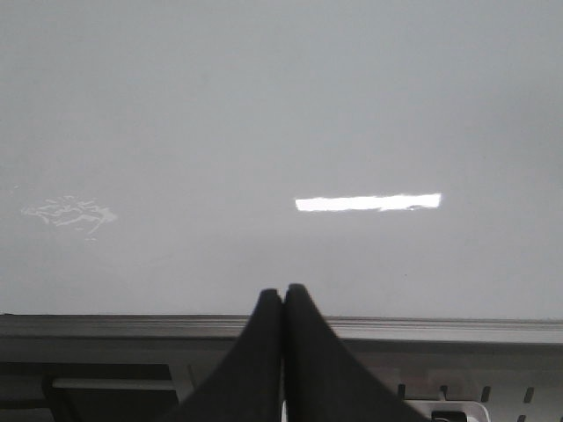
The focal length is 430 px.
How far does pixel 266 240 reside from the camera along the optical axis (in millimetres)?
356

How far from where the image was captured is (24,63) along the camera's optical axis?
389 millimetres

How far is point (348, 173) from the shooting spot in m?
0.349

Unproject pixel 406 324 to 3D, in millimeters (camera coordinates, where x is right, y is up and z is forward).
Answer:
(96, -97, 340)

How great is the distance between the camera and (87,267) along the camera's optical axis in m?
0.374

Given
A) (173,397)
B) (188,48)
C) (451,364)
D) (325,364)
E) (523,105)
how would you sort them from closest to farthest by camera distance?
(325,364)
(523,105)
(188,48)
(451,364)
(173,397)

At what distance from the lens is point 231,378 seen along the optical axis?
2.88 inches

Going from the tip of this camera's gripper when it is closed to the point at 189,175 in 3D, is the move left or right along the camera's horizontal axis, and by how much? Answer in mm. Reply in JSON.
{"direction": "left", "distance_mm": 82}

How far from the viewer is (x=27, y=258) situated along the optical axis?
382mm

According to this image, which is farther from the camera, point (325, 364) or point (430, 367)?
point (430, 367)

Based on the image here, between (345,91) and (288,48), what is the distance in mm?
60

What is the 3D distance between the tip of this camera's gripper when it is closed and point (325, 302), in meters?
0.239

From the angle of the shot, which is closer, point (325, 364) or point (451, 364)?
point (325, 364)

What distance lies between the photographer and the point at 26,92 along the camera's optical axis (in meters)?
0.388

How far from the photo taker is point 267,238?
355 mm

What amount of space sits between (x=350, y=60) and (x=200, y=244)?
0.196 metres

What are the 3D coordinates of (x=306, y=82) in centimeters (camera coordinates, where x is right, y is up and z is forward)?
(1.8, 9.8, 35.5)

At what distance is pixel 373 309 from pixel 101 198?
248 mm

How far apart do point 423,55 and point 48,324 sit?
1.263ft

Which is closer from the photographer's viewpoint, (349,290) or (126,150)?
(349,290)

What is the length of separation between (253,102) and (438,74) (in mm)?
150

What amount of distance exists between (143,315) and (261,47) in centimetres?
24.6

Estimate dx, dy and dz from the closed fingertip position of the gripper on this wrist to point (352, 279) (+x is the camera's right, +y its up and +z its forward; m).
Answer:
(0.053, -0.030, 0.229)

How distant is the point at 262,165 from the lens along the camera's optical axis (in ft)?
1.175

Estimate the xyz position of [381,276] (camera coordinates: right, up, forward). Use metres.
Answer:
(0.077, -0.060, 0.344)

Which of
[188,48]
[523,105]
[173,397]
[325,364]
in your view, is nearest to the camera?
[325,364]

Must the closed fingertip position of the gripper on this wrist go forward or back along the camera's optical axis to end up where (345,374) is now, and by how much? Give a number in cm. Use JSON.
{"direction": "back", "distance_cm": 4.4}
